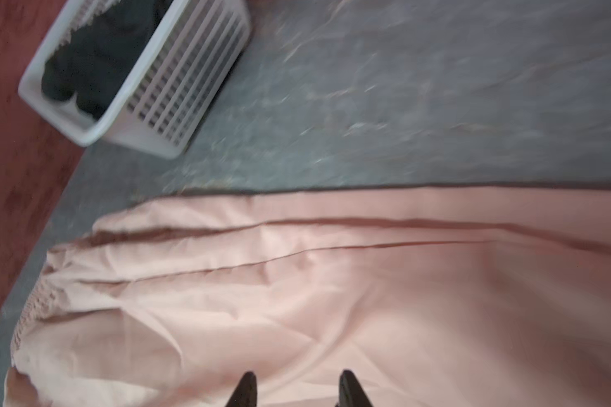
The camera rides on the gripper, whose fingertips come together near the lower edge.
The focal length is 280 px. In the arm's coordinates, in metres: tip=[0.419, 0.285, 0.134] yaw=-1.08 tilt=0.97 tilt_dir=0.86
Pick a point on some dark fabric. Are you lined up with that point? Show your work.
Dark fabric: at (87, 68)
Going straight down, the gripper lands at: (371, 373)
Error right in the picture ≈ -0.248 m
Error up in the picture ≈ 0.285 m
Picture right, in the arm's axes = (cos(yaw), sin(yaw)) = (cos(-1.08), sin(-1.08)) = (0.471, -0.882)
Picture up, in the arm's axes = (-sin(yaw), cos(yaw)) = (0.882, 0.471)
Move = error right × picture right + error up × picture up = -0.248 × (0.471, -0.882) + 0.285 × (0.882, 0.471) = (0.135, 0.353) m
Target = tip + move = (0.419, 0.285) + (0.135, 0.353) = (0.554, 0.638) m
Distance to move = √(0.135² + 0.353²) = 0.378 m
Lined up (within 0.02 m)? 0.378 ≥ 0.02, so no
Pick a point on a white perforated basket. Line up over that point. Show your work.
White perforated basket: at (150, 118)
Going straight down, the gripper lands at: (371, 373)
Error right in the picture ≈ -0.187 m
Error up in the picture ≈ 0.231 m
Picture right, in the arm's axes = (cos(yaw), sin(yaw)) = (cos(-1.08), sin(-1.08)) = (0.471, -0.882)
Picture up, in the arm's axes = (-sin(yaw), cos(yaw)) = (0.882, 0.471)
Move = error right × picture right + error up × picture up = -0.187 × (0.471, -0.882) + 0.231 × (0.882, 0.471) = (0.116, 0.274) m
Target = tip + move = (0.419, 0.285) + (0.116, 0.274) = (0.535, 0.559) m
Distance to move = √(0.116² + 0.274²) = 0.298 m
Already lined up (within 0.02 m)? 0.298 ≥ 0.02, so no
